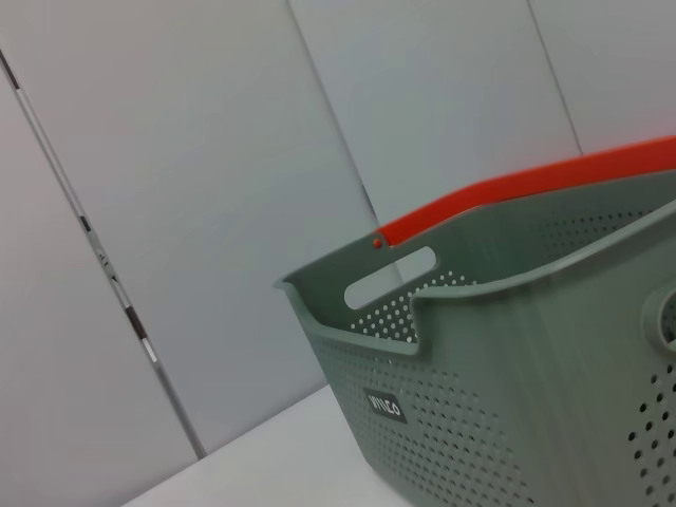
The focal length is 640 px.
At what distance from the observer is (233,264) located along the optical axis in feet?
2.735

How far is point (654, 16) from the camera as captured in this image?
1.555ft

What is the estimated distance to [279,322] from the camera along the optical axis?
85.4 cm

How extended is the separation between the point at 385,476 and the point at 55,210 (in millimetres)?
495

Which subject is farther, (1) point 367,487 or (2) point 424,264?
(2) point 424,264

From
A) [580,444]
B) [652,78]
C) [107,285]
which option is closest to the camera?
[580,444]

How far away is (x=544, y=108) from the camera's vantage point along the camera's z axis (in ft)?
1.947

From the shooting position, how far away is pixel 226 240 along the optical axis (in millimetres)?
831

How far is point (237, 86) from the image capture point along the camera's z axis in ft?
2.765

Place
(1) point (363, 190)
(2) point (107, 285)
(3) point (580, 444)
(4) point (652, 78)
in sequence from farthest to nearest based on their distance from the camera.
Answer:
(1) point (363, 190)
(2) point (107, 285)
(4) point (652, 78)
(3) point (580, 444)

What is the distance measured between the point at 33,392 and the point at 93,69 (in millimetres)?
387

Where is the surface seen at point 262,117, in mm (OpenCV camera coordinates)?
(-109, -184, 855)

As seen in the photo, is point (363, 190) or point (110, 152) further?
point (363, 190)

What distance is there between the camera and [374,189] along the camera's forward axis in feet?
2.914

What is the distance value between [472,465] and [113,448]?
1.780 feet

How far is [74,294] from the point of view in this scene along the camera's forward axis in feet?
2.494

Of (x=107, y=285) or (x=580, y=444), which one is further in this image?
(x=107, y=285)

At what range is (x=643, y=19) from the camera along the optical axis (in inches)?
18.98

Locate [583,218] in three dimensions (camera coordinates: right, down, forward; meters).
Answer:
(0.208, -0.032, 0.560)

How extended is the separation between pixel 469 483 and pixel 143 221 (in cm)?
55.1

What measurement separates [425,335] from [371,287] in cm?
57.0

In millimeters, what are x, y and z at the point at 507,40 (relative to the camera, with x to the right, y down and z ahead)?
(152, -200, 600)

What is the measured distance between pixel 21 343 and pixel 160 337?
5.97 inches
